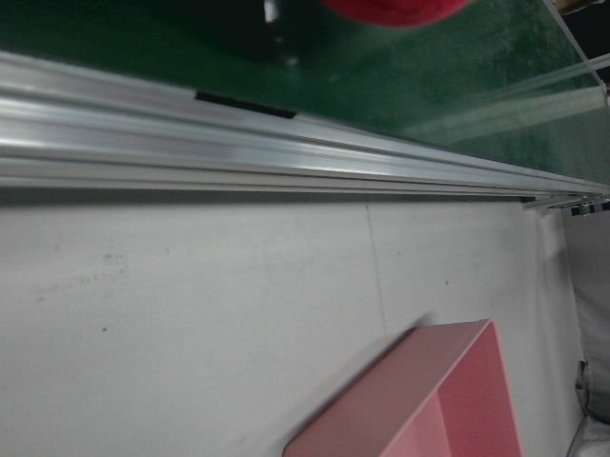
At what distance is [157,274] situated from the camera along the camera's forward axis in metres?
0.334

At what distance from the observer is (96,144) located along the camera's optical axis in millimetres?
108

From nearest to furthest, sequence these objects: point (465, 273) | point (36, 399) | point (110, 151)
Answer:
point (110, 151)
point (36, 399)
point (465, 273)

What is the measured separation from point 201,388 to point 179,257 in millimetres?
106

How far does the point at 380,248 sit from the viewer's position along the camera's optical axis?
1.921 ft

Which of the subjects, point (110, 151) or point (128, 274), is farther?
point (128, 274)

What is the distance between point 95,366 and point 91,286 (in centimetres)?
5.3

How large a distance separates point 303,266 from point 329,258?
1.80 inches

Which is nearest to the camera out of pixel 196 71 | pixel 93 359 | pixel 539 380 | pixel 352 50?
pixel 196 71

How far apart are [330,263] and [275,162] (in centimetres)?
35.0

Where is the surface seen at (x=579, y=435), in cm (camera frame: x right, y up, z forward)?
(79.4, -60.3, 126.9)

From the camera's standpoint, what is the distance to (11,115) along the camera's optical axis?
0.095 meters

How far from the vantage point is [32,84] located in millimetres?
98

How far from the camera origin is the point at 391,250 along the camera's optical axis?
60.7cm

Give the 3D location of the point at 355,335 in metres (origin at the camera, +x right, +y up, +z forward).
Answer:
(0.057, -0.126, 0.514)

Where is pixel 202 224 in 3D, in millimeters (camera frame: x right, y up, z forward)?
(-88, 3, 372)

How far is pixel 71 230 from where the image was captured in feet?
0.956

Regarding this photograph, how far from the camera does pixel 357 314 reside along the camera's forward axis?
0.524 metres

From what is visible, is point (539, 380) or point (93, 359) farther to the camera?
point (539, 380)

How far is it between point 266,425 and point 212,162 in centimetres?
32.4

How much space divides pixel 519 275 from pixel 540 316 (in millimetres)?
179

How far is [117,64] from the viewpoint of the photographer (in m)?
0.113
